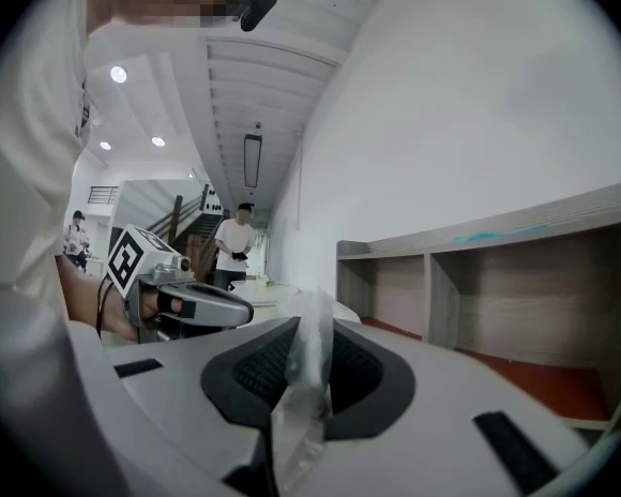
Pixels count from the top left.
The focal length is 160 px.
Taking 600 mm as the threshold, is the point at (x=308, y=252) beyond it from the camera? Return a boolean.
True
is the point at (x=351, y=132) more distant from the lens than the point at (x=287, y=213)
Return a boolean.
False
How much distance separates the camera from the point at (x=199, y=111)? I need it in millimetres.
About 1231 mm
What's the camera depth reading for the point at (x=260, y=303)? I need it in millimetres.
About 904 mm
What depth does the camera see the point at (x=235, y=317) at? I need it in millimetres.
About 167 mm
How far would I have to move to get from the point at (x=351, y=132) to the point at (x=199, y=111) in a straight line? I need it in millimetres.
About 1764 mm
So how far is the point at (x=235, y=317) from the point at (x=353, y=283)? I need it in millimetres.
About 437 mm
